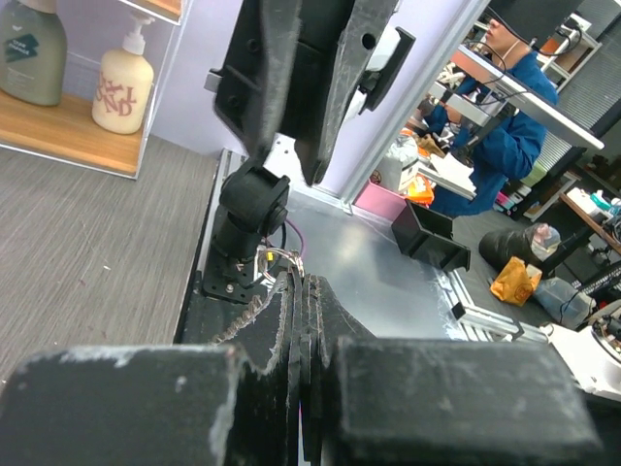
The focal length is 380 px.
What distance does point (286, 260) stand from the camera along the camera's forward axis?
635mm

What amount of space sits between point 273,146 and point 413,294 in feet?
2.107

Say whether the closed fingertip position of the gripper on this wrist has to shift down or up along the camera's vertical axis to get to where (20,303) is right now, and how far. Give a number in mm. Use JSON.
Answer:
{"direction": "down", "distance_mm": 50}

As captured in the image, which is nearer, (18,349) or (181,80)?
(18,349)

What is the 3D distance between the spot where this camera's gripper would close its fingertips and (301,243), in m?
0.542

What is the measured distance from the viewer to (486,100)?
2.840ft

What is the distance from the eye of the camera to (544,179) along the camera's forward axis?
4.202 m

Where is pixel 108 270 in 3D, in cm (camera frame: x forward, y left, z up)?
(45.4, 24.4, -4.2)

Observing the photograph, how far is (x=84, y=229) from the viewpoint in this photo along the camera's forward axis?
0.481m

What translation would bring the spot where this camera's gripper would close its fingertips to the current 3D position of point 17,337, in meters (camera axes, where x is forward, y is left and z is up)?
(0.204, 0.272, -0.078)

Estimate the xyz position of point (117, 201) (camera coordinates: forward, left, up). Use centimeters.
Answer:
(54.7, 27.9, 4.8)

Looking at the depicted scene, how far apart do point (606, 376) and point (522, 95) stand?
59.2 cm

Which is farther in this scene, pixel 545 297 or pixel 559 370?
pixel 545 297

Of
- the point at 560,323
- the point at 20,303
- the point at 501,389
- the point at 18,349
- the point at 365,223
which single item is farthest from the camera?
the point at 560,323

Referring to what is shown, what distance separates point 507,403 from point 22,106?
0.747m

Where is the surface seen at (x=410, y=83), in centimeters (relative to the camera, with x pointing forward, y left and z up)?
(74.5, -19.5, 29.7)

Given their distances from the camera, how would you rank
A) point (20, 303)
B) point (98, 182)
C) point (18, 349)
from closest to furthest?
point (18, 349) < point (20, 303) < point (98, 182)

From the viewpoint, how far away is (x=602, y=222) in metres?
2.392

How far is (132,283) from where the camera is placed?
45.7 cm

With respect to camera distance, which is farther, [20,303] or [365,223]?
[365,223]

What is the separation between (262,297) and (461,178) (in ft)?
3.565

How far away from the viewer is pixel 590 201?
248.4 centimetres

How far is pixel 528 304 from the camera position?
3022mm

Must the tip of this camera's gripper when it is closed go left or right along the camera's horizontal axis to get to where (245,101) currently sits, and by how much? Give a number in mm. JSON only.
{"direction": "left", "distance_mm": 32}

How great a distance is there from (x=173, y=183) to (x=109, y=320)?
0.295 meters

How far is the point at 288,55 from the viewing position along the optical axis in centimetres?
16.6

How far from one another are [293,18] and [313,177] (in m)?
0.075
